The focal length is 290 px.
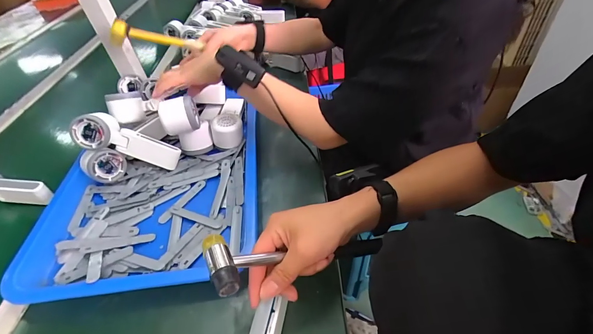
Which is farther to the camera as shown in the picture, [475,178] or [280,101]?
[280,101]

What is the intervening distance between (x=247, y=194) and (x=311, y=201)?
105 millimetres

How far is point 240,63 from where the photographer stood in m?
0.415

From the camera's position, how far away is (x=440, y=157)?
15.73 inches

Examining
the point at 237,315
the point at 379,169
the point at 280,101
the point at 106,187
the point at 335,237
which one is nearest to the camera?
the point at 335,237

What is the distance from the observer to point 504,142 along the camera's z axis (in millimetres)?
361

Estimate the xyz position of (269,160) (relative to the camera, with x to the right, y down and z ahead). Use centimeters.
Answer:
(-5.3, -1.2, 55.8)

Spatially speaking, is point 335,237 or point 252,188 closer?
point 335,237

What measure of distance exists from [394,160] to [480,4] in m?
0.299

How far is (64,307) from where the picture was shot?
0.373 meters

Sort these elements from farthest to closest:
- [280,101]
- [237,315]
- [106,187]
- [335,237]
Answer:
[106,187] > [280,101] > [237,315] > [335,237]

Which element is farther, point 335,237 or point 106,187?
point 106,187

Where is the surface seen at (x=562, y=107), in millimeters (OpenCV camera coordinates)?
(292, -65, 319)

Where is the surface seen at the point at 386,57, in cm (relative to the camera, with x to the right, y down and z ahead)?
(13.0, -15.8, 41.8)

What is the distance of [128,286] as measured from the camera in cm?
34.9

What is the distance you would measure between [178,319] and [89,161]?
0.307 m

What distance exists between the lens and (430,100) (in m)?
0.461

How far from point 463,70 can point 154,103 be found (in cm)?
53.2

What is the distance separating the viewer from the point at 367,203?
33.5 centimetres

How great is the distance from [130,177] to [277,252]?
0.352 m

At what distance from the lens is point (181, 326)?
0.352m

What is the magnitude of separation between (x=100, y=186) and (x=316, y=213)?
1.362 ft

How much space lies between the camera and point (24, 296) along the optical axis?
1.157ft
